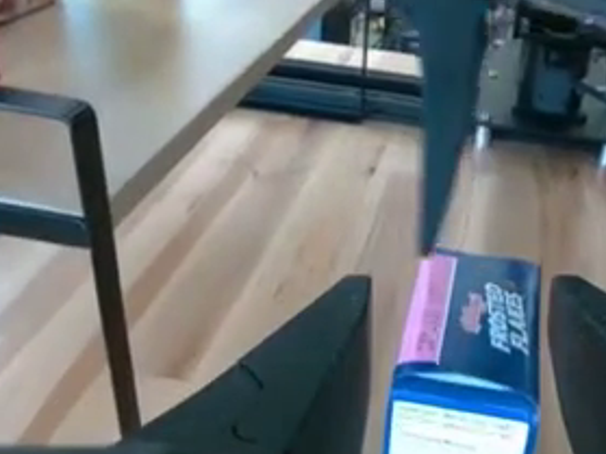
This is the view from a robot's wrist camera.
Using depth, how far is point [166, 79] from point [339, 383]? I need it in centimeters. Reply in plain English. The direct distance between point [166, 79] and point [339, 383] works out to 25.1 centimeters.
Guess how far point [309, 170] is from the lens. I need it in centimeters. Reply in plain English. Looking through the camera, point [309, 170] is about 55.0 centimeters away.
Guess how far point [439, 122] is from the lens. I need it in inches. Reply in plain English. From where the picture was taken, point [439, 122] is about 7.7 inches away.
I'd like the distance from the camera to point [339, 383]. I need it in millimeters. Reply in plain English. Along the camera's viewing axis, point [339, 383] is 77 millimeters out.
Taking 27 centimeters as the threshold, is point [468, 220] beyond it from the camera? Yes
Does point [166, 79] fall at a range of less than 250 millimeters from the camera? No
